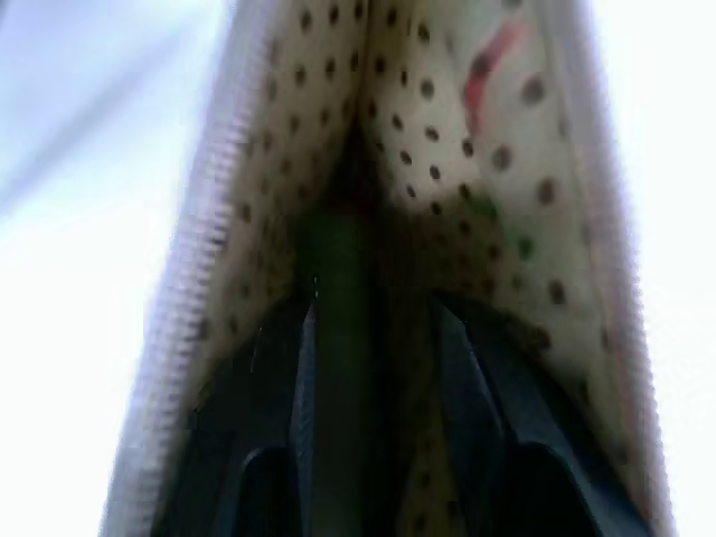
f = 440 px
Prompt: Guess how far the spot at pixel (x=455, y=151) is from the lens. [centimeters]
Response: Looks like 9.4 centimeters.

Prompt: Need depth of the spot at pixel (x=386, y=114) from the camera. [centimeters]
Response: 10.9 centimeters.

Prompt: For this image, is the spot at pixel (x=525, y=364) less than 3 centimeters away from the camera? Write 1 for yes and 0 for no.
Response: 0

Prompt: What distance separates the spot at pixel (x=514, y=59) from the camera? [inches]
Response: Somewhere near 2.6 inches.

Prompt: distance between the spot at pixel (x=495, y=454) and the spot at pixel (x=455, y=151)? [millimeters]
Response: Estimated: 61 millimeters.

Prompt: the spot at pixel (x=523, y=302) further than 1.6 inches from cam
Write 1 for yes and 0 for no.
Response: 1

